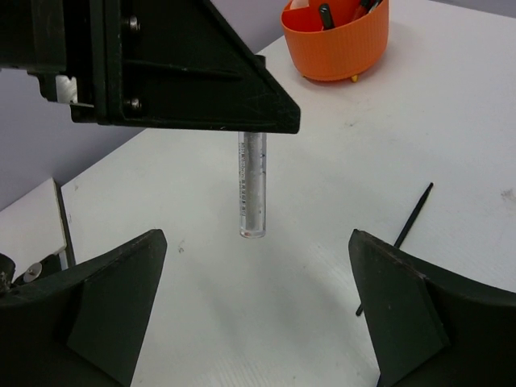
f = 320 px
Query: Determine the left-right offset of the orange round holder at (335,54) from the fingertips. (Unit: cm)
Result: right: 10.7 cm
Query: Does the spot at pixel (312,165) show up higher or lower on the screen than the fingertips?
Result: higher
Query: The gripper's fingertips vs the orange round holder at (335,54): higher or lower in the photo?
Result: lower
